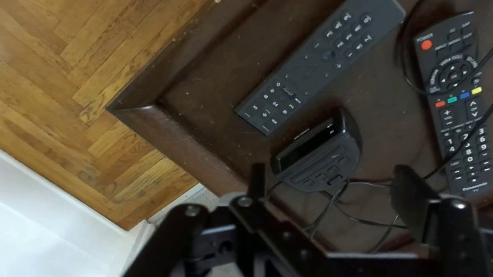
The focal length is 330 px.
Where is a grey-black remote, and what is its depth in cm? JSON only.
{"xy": [314, 67], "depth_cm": 29.4}
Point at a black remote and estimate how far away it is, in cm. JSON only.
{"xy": [460, 116], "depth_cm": 31.4}
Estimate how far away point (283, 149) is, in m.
0.376
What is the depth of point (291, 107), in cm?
32.1
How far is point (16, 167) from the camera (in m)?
1.317
